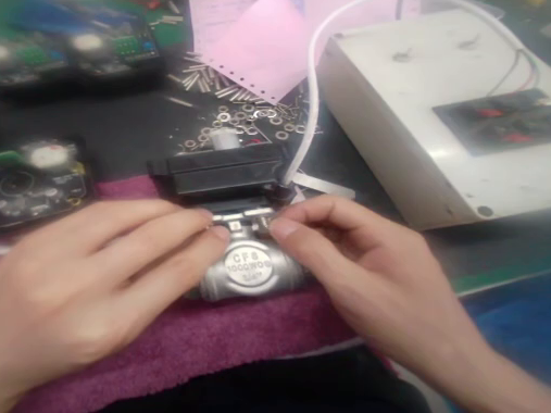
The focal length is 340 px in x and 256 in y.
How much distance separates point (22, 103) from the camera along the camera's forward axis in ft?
0.911

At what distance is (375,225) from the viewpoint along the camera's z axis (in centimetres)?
21.6

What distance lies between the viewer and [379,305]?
0.194 metres

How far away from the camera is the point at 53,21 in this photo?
30.6cm

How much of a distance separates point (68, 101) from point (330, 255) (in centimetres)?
29.8

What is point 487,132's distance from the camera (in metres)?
0.237

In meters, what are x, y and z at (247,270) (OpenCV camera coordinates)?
(-0.018, 0.047, 0.212)

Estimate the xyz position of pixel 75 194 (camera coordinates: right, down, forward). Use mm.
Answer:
(-137, -8, 217)

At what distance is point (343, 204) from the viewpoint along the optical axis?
0.228m

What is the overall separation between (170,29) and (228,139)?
0.252 meters

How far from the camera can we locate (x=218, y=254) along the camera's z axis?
194 mm

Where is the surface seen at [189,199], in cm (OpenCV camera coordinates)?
(-5.3, -0.5, 21.4)

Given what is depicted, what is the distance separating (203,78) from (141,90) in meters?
0.066

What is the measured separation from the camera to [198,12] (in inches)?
12.37

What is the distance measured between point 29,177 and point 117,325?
0.527ft

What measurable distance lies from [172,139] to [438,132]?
0.659 ft

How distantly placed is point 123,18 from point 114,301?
40.1 centimetres

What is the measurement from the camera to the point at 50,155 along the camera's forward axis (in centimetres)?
20.4
